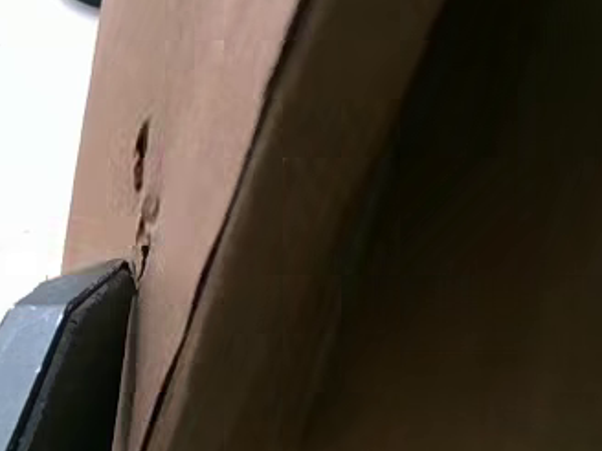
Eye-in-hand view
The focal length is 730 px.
> Give the depth of the spot at pixel (514, 389) relative to the camera.
67 millimeters
> I'd like the distance from the camera to the spot at pixel (465, 417).
70 millimeters
> At what distance from the camera does the spot at pixel (599, 391) appear?
63 millimeters
> In the actual world, the spot at pixel (514, 389) is how far from the spot at pixel (213, 303)?
29 millimeters
> Give the depth of the spot at pixel (199, 404) relative to the camera.
66 millimeters
